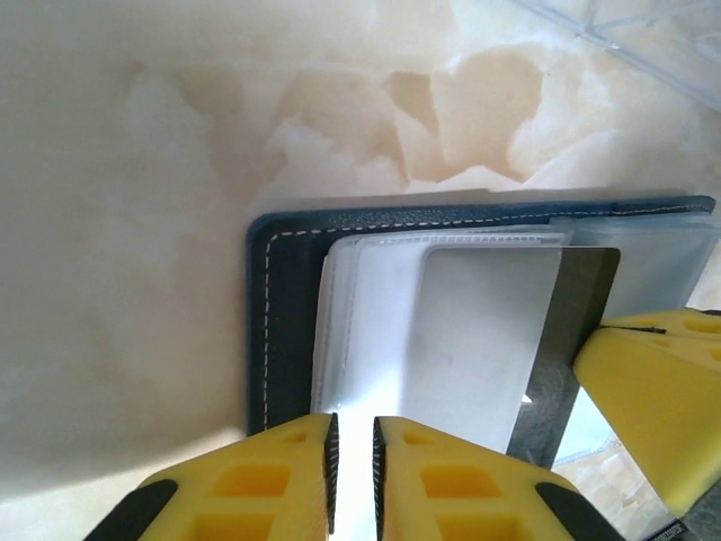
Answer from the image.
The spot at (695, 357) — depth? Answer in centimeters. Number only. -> 9.8
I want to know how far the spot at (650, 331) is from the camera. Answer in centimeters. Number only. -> 11.7
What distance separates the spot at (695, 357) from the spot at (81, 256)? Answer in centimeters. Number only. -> 12.4
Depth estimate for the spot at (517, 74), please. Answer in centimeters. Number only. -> 9.2
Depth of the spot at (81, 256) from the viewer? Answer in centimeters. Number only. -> 6.6
